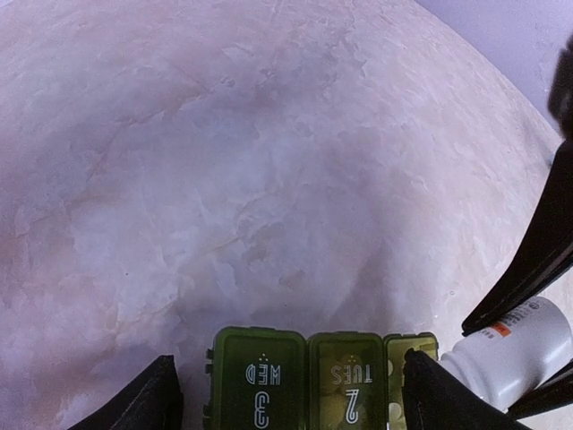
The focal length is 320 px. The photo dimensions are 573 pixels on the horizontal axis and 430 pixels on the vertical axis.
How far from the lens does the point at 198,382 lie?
99 millimetres

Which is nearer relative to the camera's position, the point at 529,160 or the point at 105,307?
the point at 105,307

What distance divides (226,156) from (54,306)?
10.0cm

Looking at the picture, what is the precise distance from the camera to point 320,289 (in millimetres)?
131

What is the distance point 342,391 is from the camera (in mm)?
89

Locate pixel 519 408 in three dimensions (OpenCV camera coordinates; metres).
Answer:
(0.078, 0.065, 0.071)

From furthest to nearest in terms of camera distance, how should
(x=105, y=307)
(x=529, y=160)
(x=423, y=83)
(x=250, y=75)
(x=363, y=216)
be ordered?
1. (x=529, y=160)
2. (x=423, y=83)
3. (x=250, y=75)
4. (x=363, y=216)
5. (x=105, y=307)

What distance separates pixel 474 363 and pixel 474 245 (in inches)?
4.55

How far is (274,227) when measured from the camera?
0.137 metres

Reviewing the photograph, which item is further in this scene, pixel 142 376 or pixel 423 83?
pixel 423 83

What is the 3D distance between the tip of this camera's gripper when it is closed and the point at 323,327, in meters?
0.033

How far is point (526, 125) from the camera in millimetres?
322

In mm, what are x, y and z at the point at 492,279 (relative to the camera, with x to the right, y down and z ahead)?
(131, 41, 169)

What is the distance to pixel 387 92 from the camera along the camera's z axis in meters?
0.218

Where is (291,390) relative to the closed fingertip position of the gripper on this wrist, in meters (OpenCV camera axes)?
(0.000, 0.001, -0.010)

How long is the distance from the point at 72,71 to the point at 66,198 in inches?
3.38

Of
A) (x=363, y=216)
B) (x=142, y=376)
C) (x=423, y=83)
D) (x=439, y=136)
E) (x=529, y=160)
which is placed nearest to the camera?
(x=142, y=376)

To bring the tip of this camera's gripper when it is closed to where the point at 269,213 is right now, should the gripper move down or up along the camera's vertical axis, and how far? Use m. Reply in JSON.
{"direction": "up", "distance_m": 0.052}

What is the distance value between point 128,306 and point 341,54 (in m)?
0.224

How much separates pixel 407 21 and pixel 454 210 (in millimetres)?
286

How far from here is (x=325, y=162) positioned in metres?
0.164

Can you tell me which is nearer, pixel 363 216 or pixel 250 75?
pixel 363 216

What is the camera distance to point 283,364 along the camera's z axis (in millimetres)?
88

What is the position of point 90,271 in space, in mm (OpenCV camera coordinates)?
(-74, 21, 103)

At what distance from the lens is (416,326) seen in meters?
0.137

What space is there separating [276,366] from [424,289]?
96mm

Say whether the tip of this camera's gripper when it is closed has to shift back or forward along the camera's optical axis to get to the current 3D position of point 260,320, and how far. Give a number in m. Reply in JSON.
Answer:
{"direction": "forward", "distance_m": 0.022}
